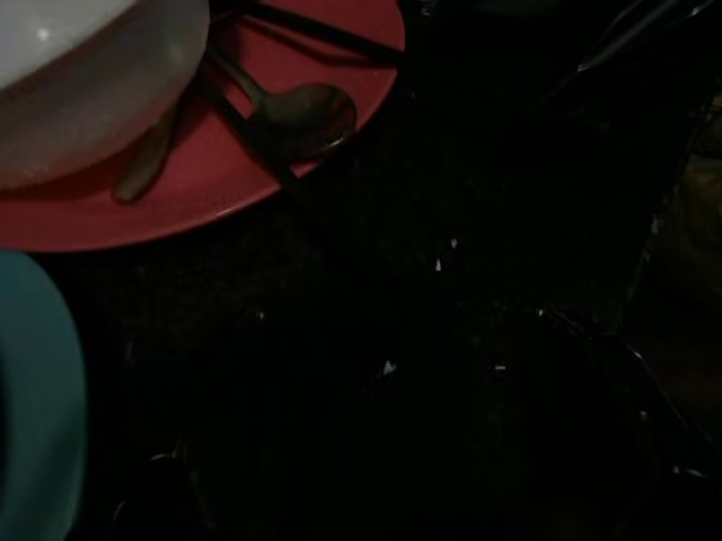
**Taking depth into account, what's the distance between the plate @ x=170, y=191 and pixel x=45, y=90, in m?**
roughly 0.050 m

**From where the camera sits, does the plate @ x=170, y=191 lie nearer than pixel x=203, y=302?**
No

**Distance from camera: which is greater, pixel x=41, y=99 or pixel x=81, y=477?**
Pixel x=41, y=99 is the more distant one.

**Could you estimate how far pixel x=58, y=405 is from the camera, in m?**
Estimated at 0.114 m.

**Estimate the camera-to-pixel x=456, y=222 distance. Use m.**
Looks like 0.150 m.

